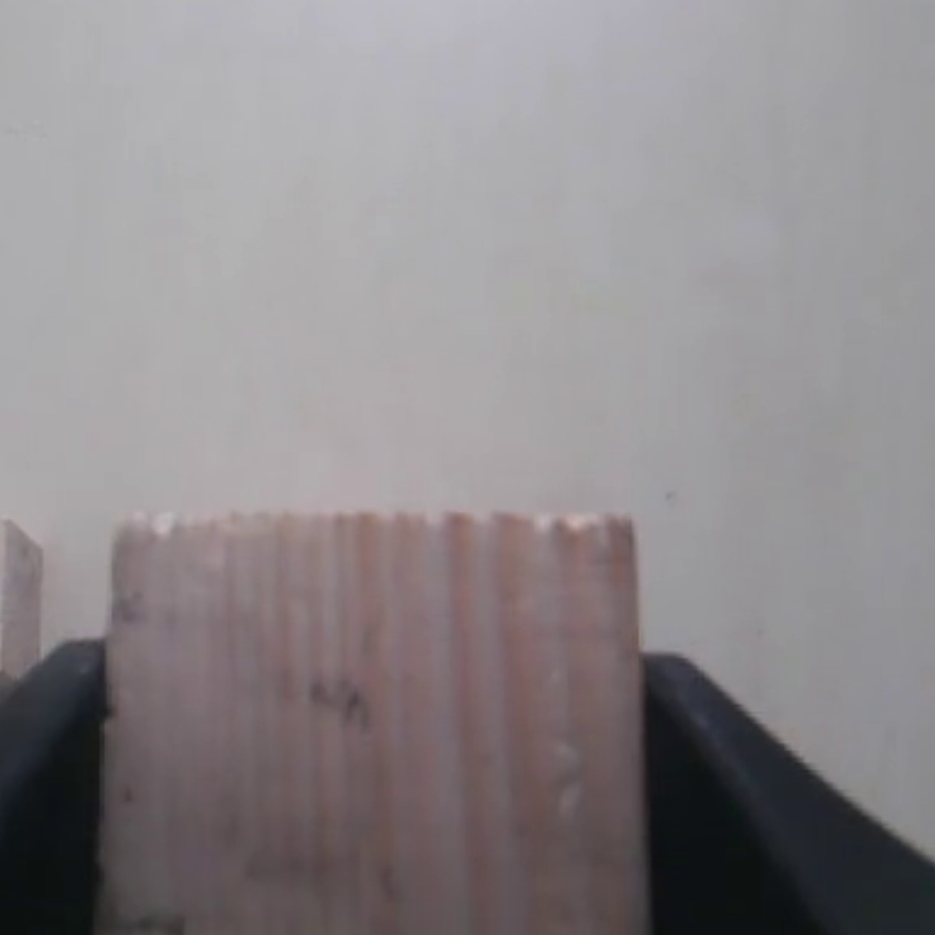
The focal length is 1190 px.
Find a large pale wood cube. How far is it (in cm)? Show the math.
Position in the image: (372, 841)
Edge pixels: (105, 784), (639, 784)
Size in pixels = 639 - 105 = 534 px
True size ≈ 4.5 cm
Depth = focal length * true size / size in pixels = 1190 * 4.5 / 534 = 10.0 cm
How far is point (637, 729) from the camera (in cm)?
10.2
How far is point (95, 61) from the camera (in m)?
0.389
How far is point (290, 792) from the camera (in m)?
0.087
